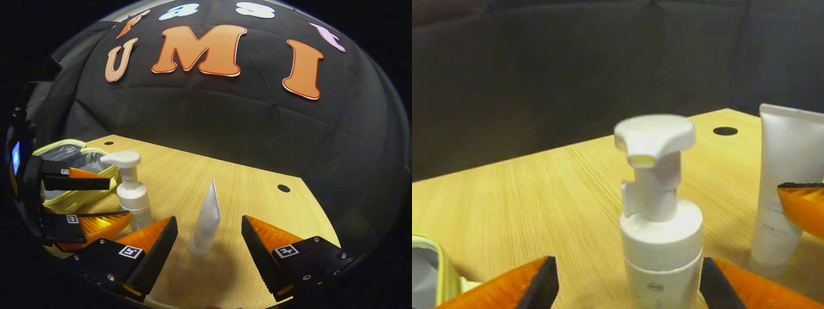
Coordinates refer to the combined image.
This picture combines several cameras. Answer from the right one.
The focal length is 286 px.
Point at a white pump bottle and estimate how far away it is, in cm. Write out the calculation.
Position in the image: (660, 232)
Edge pixels: (621, 229), (702, 224)
Size in pixels = √((702 − 621)² + (229 − 224)²) = 81 px
Real size ≈ 4.0 cm
Distance = focal length × real size / size in pixels = 286 × 4.0 / 81 = 14.1 cm
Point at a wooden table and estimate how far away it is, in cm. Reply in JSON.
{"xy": [557, 197], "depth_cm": 42.2}
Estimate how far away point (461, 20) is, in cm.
39.5
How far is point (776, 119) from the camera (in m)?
0.171
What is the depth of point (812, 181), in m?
0.170
